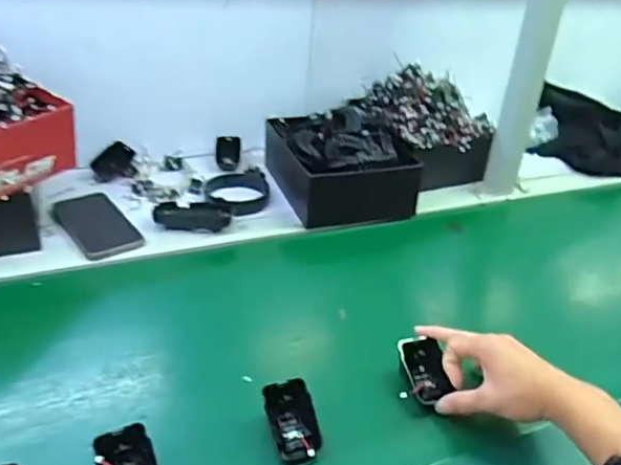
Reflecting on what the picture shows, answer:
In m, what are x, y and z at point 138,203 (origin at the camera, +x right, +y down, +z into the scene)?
(-0.253, -0.043, 0.886)

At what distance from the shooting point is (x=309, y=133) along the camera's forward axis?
35.89 inches

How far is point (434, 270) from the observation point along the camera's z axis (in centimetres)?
120.8

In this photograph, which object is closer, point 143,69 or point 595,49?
point 143,69

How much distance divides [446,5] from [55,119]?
0.68 meters

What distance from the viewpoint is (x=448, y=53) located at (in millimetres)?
1063

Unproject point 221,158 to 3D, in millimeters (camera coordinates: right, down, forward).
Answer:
(-150, -125, 1010)

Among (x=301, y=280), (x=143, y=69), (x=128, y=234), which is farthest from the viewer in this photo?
(x=301, y=280)

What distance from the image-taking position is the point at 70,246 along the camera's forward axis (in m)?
0.78

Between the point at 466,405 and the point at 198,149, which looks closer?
the point at 466,405

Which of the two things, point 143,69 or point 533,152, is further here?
point 533,152

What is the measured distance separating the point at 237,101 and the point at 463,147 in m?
0.39

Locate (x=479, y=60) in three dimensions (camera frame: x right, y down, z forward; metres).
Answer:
(0.303, -0.308, 1.050)

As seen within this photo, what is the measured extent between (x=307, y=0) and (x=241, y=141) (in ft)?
0.87

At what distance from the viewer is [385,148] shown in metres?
0.93

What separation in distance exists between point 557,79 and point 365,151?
1459 millimetres

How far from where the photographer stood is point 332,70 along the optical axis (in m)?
1.07

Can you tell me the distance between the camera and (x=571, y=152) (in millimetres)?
1114

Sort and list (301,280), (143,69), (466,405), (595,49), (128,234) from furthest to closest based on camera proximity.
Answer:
1. (595,49)
2. (301,280)
3. (143,69)
4. (128,234)
5. (466,405)

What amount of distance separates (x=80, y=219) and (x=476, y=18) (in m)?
0.73

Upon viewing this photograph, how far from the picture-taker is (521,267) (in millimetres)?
1381

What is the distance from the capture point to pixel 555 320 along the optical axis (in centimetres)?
134.7

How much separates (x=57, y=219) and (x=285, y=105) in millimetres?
439
